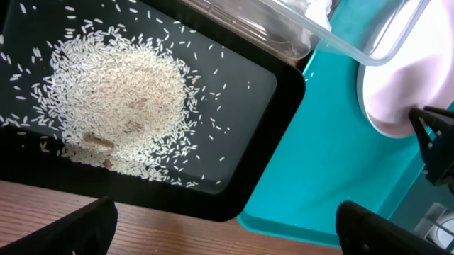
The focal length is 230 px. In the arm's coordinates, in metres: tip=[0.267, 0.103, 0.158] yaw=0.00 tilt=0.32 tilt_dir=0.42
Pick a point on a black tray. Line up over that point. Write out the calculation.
Black tray: at (213, 202)
Spot straight below the gripper: (181, 111)
Gap right in the image ≈ 0.033 m
Gap up in the image ≈ -0.117 m
Image right, in the arm's axes = (cos(yaw), sin(yaw)) = (cos(0.00), sin(0.00)) = (1.000, 0.000)
Image up, in the arm's axes = (-sin(yaw), cos(yaw)) = (0.000, 1.000)
Move = gap right × image right + gap up × image up = 0.033 × (1.000, 0.000) + (-0.117) × (0.000, 1.000) = (0.033, -0.117) m
New position = tip + move = (0.267, 0.103) + (0.033, -0.117) = (0.300, -0.014) m
Length of the move = √(0.033² + (-0.117)²) = 0.122 m
Lined up before moving (within 0.02 m)? 0.122 ≥ 0.02, so no
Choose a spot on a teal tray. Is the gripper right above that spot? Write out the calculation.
Teal tray: at (336, 163)
Spot straight below the gripper: (181, 111)
Gap right in the image ≈ 0.222 m
Gap up in the image ≈ -0.095 m
Image right, in the arm's axes = (cos(yaw), sin(yaw)) = (cos(0.00), sin(0.00)) = (1.000, 0.000)
Image up, in the arm's axes = (-sin(yaw), cos(yaw)) = (0.000, 1.000)
Move = gap right × image right + gap up × image up = 0.222 × (1.000, 0.000) + (-0.095) × (0.000, 1.000) = (0.222, -0.095) m
New position = tip + move = (0.267, 0.103) + (0.222, -0.095) = (0.489, 0.008) m
Length of the move = √(0.222² + (-0.095)²) = 0.241 m
Lined up (within 0.02 m)? 0.241 ≥ 0.02, so no
